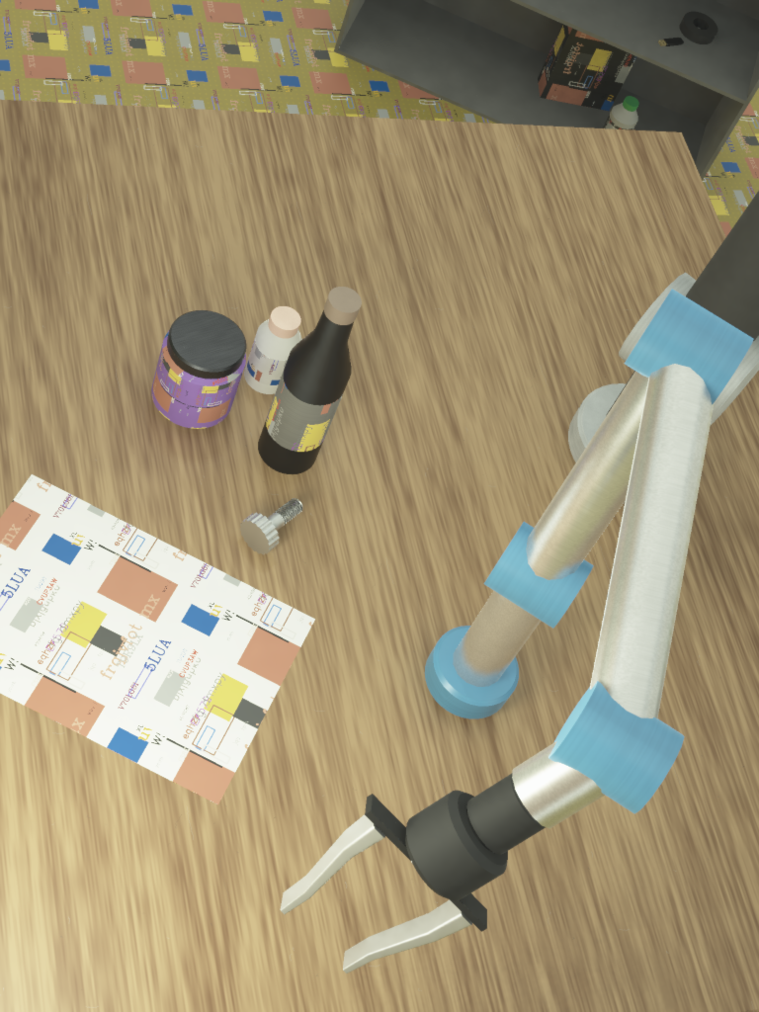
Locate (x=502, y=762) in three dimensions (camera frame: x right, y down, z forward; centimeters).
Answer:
(11.2, 23.4, 143.9)

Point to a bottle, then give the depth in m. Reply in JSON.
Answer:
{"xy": [310, 388], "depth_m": 1.441}

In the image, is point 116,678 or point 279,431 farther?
point 279,431

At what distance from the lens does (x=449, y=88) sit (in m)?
3.193

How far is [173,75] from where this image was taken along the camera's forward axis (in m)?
3.009

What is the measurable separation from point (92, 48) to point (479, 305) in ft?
5.069

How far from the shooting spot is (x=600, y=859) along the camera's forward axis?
1412mm

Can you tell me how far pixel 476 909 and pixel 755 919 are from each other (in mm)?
397

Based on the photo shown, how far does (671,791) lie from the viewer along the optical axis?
4.825 ft

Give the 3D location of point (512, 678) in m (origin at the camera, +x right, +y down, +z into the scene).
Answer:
(0.122, 0.158, 1.450)

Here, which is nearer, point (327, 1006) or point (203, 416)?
point (327, 1006)

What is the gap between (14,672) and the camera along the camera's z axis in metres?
1.358

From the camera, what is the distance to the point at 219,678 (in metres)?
1.408

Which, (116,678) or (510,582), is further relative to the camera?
(116,678)

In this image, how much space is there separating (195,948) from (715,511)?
736 mm

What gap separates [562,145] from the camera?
193.4cm

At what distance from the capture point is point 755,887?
1438 mm

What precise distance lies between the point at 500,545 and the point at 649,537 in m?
0.495
